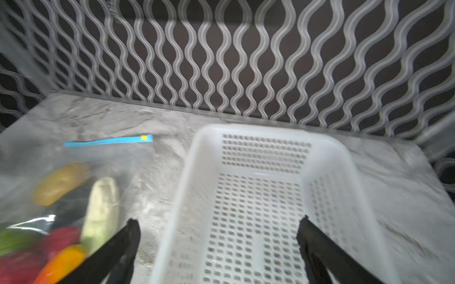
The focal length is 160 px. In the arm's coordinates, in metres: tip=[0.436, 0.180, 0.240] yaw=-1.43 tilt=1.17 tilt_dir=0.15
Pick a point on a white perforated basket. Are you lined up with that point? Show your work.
White perforated basket: at (261, 176)
Spot straight below the gripper: (222, 262)
Offset right in the picture ≈ 0.089 m
Offset up in the picture ≈ 0.140 m
Picture right, in the arm's axes = (cos(yaw), sin(yaw)) = (cos(-1.43), sin(-1.43)) = (0.140, -0.990)
Picture up, in the arm's axes = (-sin(yaw), cos(yaw)) = (0.990, 0.140)
Move = offset right × picture right + offset up × picture up = 0.089 × (0.140, -0.990) + 0.140 × (0.990, 0.140) = (0.151, -0.069) m
New position = tip + move = (0.436, 0.180) + (0.151, -0.069) = (0.587, 0.111) m
Distance to move = √(0.151² + (-0.069)²) = 0.166 m
Lined up (within 0.02 m)? 0.166 ≥ 0.02, so no
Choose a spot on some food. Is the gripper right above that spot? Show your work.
Food: at (68, 176)
Spot straight below the gripper: (222, 262)
Offset right in the picture ≈ -0.308 m
Offset up in the picture ≈ 0.134 m
Picture right, in the arm's axes = (cos(yaw), sin(yaw)) = (cos(-1.43), sin(-1.43)) = (0.140, -0.990)
Picture up, in the arm's axes = (-sin(yaw), cos(yaw)) = (0.990, 0.140)
Move = offset right × picture right + offset up × picture up = -0.308 × (0.140, -0.990) + 0.134 × (0.990, 0.140) = (0.090, 0.324) m
New position = tip + move = (0.436, 0.180) + (0.090, 0.324) = (0.526, 0.504) m
Distance to move = √(0.090² + 0.324²) = 0.336 m
Lined up (within 0.02 m)? 0.336 ≥ 0.02, so no
